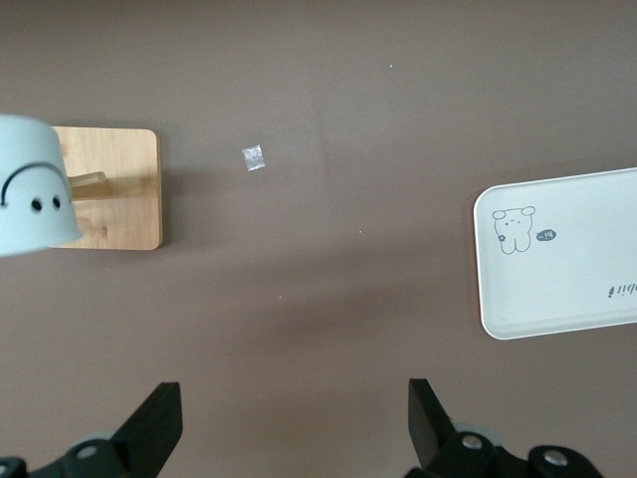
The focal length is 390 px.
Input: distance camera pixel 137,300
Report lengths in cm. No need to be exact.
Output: 54
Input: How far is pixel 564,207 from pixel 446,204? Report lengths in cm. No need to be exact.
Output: 16
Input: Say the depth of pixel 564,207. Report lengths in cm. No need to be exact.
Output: 53
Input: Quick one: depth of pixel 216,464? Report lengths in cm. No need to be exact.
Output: 58
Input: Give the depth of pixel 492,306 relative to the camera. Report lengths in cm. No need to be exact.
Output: 54
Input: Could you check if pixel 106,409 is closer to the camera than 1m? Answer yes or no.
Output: yes
